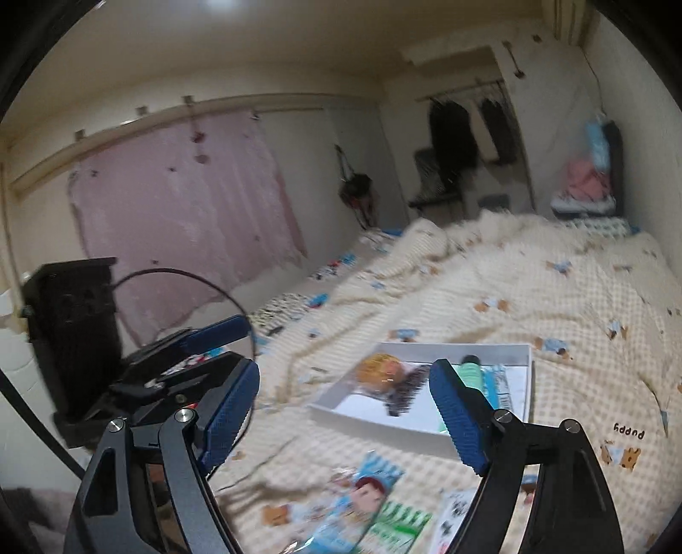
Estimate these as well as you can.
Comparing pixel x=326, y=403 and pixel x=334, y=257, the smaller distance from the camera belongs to pixel x=326, y=403.
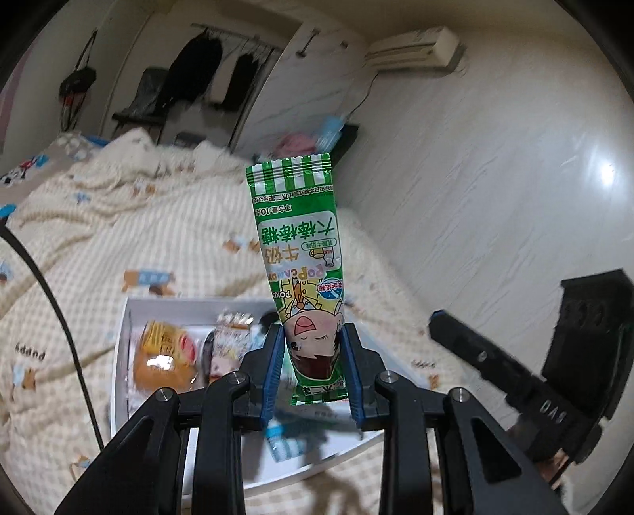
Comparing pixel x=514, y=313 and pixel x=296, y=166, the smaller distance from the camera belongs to pixel x=296, y=166.
